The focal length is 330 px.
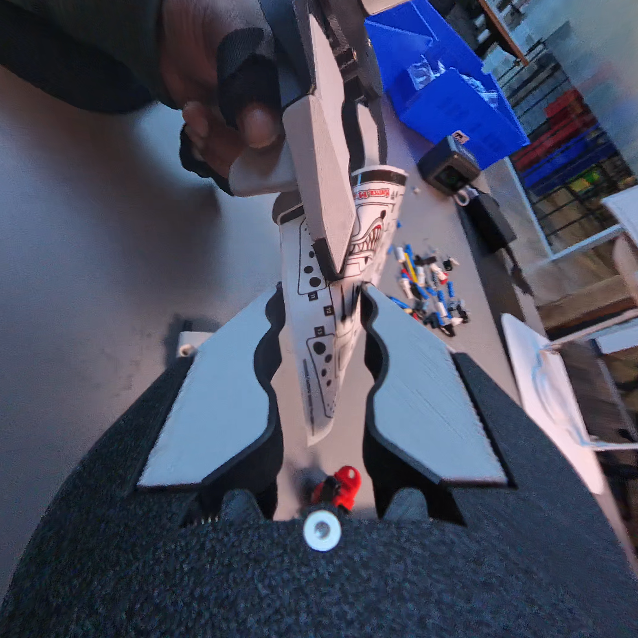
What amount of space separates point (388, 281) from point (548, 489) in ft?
0.953

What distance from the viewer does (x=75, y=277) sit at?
0.174 meters

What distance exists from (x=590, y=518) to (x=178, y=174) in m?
0.274

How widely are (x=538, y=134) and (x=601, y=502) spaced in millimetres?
5399

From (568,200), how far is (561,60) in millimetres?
1781

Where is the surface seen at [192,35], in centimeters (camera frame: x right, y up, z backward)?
(-6.3, 14.3, -16.8)

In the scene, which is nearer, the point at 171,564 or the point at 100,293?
the point at 171,564

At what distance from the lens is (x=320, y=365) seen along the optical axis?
0.132m

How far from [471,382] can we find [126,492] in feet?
0.263

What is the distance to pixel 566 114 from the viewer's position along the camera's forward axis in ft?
13.406

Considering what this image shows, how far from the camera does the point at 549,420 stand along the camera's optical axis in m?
0.417

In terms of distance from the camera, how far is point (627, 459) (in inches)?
96.15

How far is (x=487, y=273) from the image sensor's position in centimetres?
50.9

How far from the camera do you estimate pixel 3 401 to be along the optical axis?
0.140 meters

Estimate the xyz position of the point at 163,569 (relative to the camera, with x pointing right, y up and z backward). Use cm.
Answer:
(-2.2, -3.6, -4.8)

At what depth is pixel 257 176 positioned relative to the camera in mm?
144

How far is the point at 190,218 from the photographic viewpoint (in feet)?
0.757

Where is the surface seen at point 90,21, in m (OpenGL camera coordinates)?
(-0.126, 0.165, -0.185)
